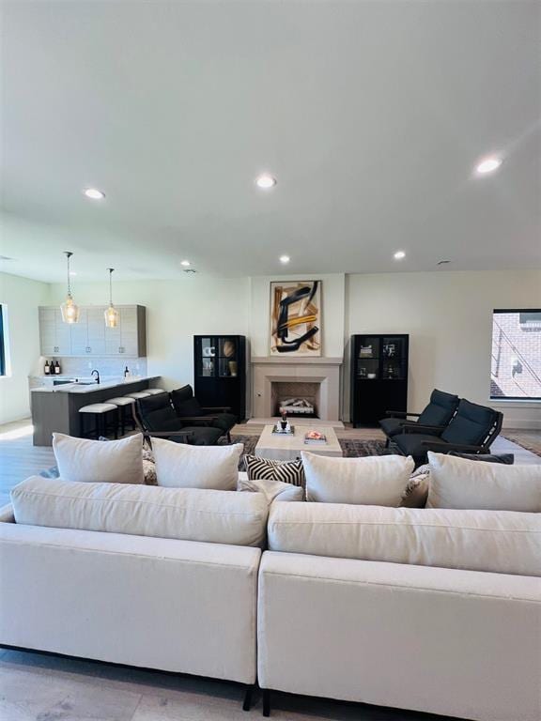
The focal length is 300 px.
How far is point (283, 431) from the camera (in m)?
3.75
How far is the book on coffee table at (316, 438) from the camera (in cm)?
339.7
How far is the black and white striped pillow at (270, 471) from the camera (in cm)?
168.8
